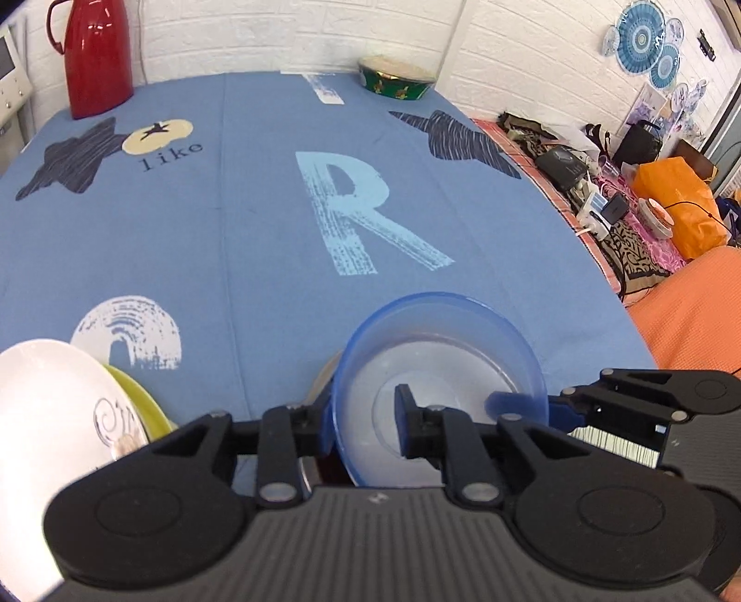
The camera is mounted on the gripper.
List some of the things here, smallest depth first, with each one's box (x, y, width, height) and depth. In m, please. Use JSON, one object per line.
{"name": "green plate", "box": [104, 364, 72, 78], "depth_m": 0.161}
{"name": "white plastic container", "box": [638, 198, 35, 42], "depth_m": 0.752}
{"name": "black bag", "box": [612, 120, 50, 49], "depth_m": 0.979}

